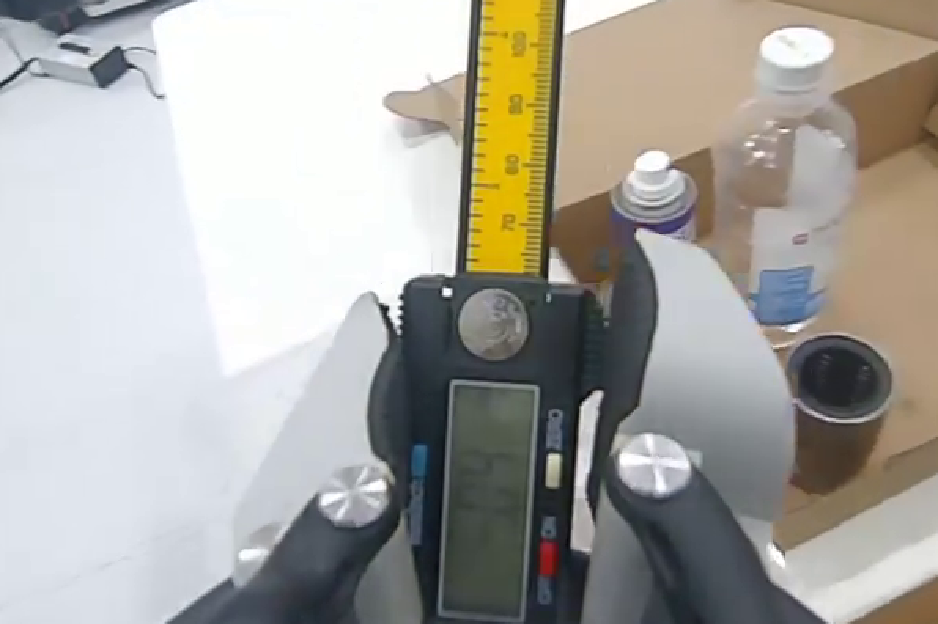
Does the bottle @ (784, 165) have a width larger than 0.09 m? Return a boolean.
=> false
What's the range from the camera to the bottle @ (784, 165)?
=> The bottle @ (784, 165) sits about 34 cm away.
